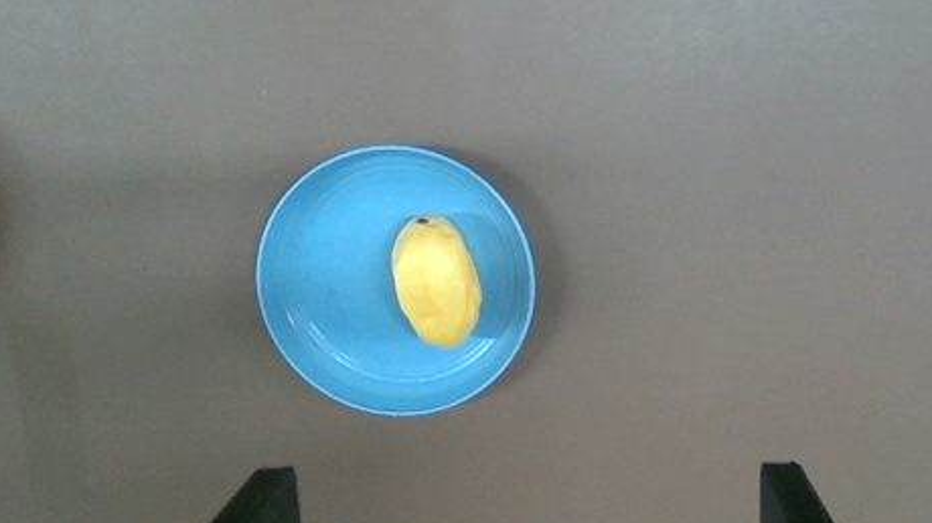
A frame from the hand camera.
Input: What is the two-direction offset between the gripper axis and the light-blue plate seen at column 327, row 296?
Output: 0.171 m left and 0.062 m down
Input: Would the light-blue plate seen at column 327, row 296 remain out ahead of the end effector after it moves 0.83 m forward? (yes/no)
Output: no
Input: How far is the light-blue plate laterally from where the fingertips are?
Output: 0.171 m left
